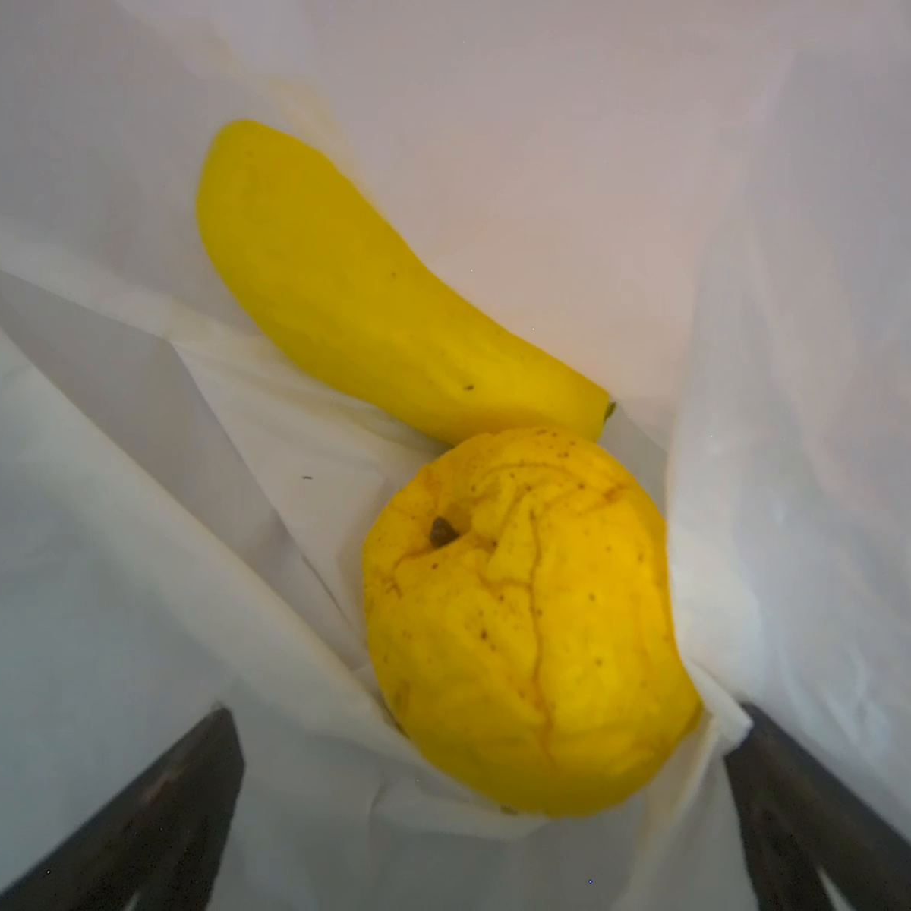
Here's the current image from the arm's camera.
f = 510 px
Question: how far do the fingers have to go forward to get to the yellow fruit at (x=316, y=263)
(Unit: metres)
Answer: 0.073 m.

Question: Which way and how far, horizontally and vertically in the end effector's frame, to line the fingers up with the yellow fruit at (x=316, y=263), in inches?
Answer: Left by 1.6 in; up by 2.7 in.

